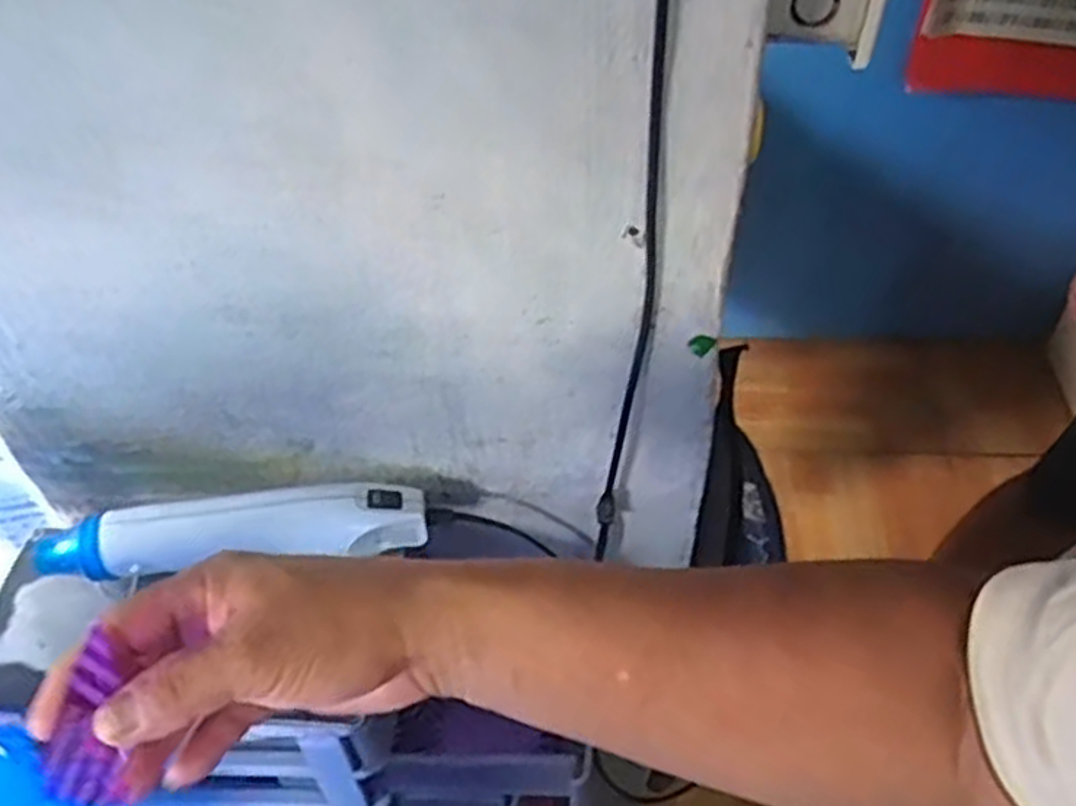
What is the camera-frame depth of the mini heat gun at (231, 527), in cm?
58.2
